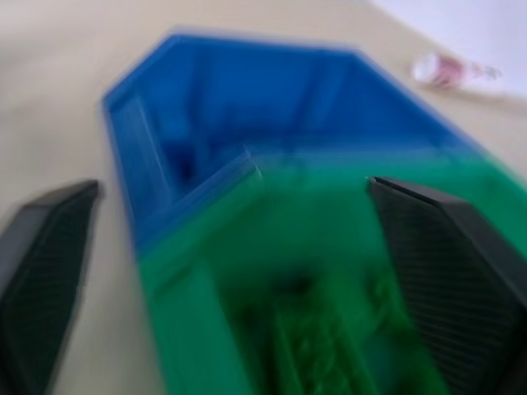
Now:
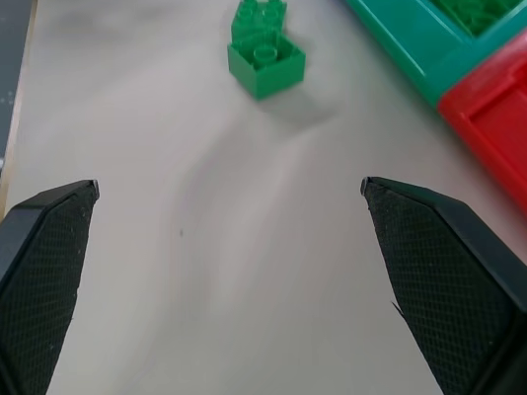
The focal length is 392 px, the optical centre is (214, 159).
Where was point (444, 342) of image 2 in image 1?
on the gripper
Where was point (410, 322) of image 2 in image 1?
on the gripper
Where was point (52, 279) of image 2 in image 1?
on the gripper
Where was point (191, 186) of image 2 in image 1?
out of view
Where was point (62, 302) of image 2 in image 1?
on the gripper
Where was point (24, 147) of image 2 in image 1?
out of view
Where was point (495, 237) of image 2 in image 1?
on the gripper
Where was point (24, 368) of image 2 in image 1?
on the gripper
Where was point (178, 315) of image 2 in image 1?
out of view
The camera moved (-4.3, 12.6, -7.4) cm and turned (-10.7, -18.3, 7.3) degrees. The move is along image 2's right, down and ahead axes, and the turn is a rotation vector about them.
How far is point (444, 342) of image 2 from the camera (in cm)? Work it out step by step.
Match in image 1: it moves with the camera, so can't triangulate
Depth ≈ 6.9 cm
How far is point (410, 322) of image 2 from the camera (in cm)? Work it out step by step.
Match in image 1: it moves with the camera, so can't triangulate
Depth ≈ 8.0 cm
